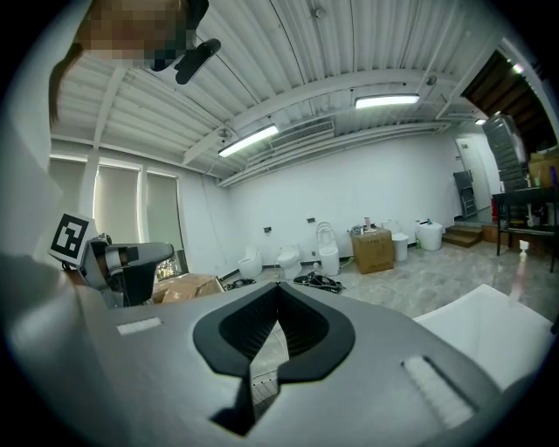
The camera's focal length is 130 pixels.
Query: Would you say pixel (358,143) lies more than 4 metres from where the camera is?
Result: No
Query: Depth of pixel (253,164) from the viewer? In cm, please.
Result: 298.5 centimetres
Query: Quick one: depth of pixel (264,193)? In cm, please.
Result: 332.8 centimetres
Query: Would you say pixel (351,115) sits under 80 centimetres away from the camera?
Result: No
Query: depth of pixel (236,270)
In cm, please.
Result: 330.9 centimetres
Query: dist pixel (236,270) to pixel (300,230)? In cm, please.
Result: 200.2 centimetres
